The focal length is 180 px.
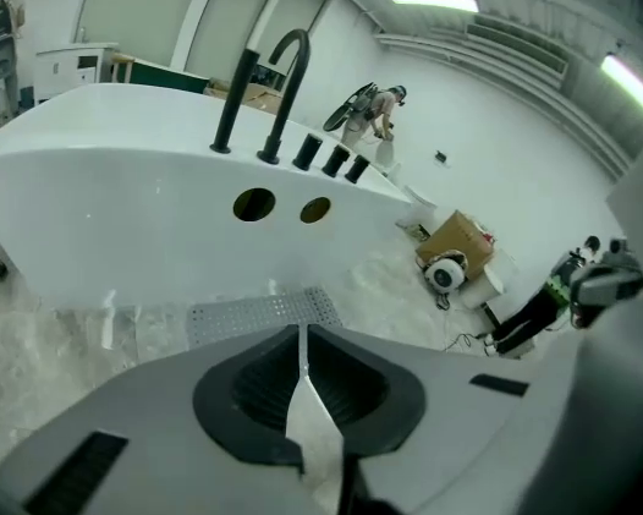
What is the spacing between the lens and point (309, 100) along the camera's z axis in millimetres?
2659

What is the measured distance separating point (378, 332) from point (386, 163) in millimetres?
2747

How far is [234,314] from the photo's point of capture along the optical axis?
66.2cm

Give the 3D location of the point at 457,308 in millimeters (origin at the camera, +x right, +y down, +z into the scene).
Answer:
(1411, 552, 1703)

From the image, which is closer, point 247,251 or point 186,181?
point 186,181

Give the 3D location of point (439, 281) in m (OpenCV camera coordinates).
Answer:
(1.070, 0.236, 1.559)

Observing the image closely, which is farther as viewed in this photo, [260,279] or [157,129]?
[260,279]

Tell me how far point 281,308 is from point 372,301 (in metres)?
0.59

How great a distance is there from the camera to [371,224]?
80.6cm

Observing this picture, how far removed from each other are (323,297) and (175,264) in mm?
695

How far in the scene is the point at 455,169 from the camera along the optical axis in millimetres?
2154

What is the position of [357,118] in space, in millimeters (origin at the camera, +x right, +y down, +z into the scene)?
(499, -1757, 1969)

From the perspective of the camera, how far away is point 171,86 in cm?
114.4

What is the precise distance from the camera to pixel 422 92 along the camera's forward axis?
7.029 ft

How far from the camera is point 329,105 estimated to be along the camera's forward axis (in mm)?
2869

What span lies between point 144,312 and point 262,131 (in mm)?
746

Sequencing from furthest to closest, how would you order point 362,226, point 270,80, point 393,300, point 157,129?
point 270,80 → point 393,300 → point 362,226 → point 157,129

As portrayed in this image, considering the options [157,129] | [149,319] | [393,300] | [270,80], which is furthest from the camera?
[270,80]

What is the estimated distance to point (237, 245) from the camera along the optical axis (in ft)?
1.61

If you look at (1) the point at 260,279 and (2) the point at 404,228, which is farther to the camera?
(2) the point at 404,228

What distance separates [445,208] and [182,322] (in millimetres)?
3039

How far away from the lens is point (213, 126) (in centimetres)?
35.2

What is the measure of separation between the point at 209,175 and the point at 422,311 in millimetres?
1564
